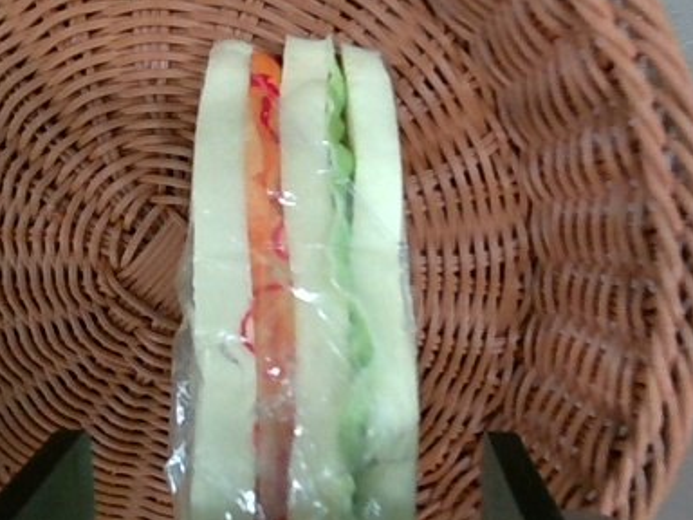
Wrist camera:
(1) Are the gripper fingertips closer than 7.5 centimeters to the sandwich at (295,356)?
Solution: yes
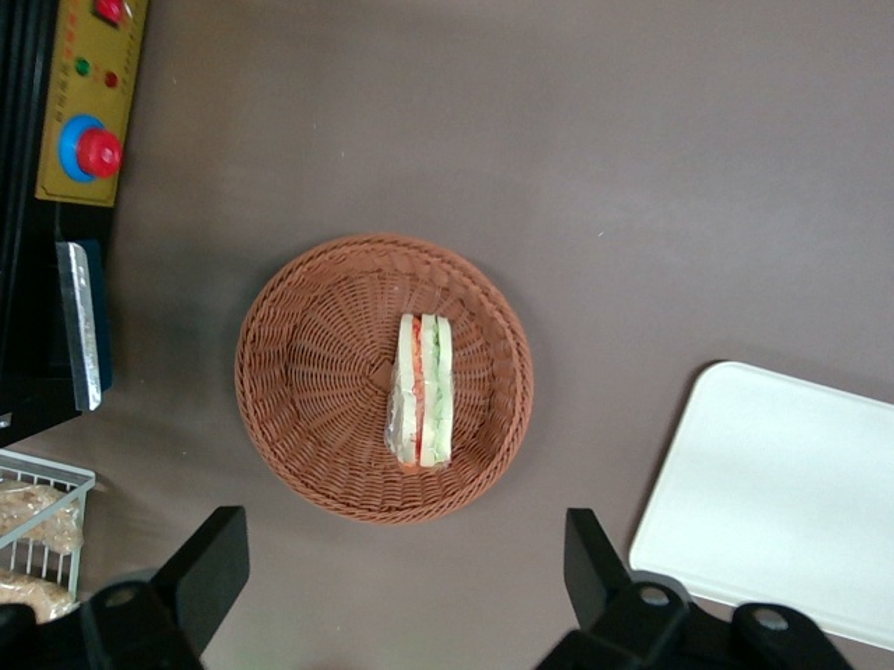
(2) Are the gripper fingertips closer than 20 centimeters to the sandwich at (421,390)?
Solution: no
